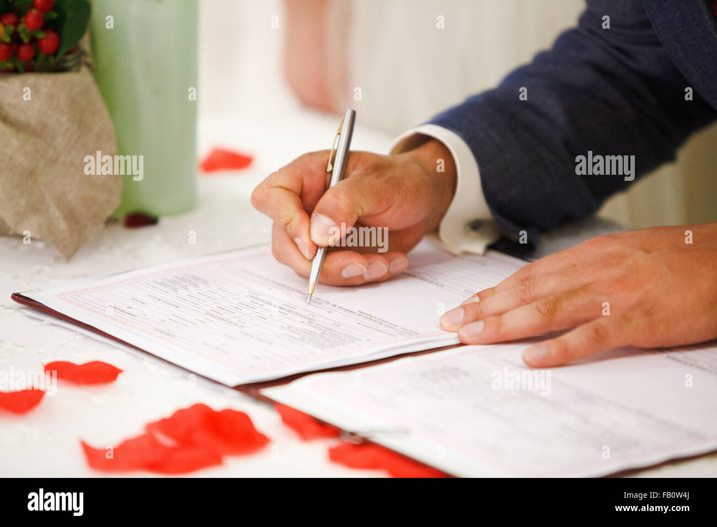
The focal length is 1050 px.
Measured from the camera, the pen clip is 685 millimetres away.
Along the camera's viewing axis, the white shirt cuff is 740 millimetres out.
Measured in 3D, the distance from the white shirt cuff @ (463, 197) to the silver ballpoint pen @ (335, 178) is 109 millimetres.
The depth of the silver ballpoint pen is 675 millimetres.
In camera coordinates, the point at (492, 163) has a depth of 741 millimetres.
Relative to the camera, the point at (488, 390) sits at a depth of 537 millimetres.
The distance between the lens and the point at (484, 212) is 753 millimetres.
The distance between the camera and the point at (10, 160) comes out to 699 millimetres.
